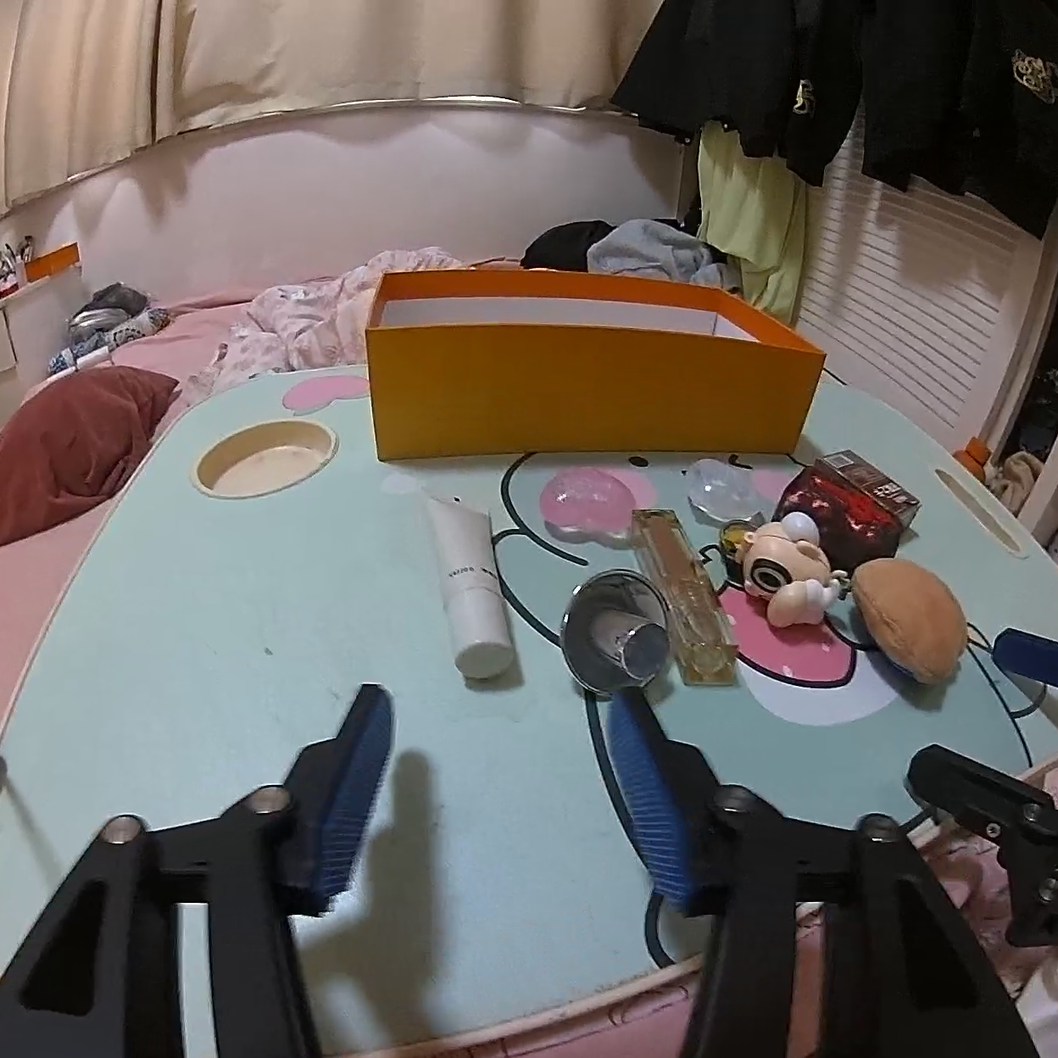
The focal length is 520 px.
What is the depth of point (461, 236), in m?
1.277
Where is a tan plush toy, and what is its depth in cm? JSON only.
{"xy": [914, 618], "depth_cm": 13.7}
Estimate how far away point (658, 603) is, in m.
0.147
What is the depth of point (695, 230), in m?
1.199
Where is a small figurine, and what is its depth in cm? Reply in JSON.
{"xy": [787, 577], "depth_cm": 16.0}
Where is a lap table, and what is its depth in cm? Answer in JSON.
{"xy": [227, 643], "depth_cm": 16.0}
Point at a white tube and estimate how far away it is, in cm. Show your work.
Location: (468, 584)
Edge pixels: (441, 592), (498, 581)
Size in the image = √((498 - 441)² + (592 - 581)²) = 58 px
Actual size ≈ 1.8 cm
Distance = focal length × actual size / size in the image = 520 × 1.8 / 58 = 16.1 cm
